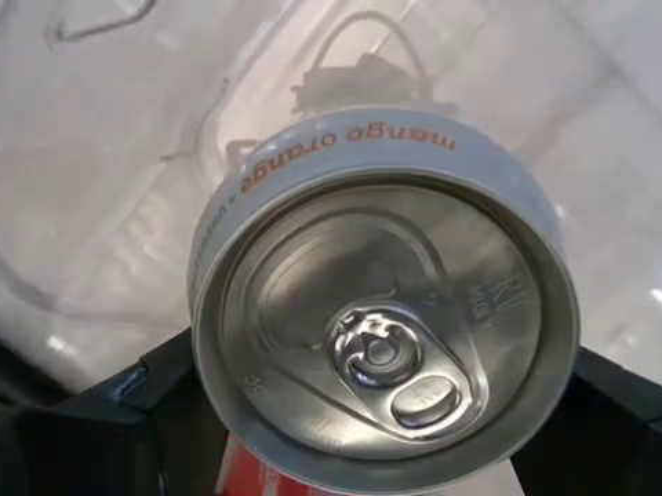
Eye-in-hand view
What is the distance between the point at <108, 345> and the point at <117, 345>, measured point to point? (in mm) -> 5
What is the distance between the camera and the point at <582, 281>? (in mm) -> 203
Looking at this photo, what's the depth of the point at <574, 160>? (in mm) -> 188
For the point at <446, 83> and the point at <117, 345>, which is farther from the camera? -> point at <117, 345>
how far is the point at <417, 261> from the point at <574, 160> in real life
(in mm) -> 152
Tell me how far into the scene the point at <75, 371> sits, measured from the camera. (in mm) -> 213
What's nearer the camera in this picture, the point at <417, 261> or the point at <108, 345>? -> point at <417, 261>
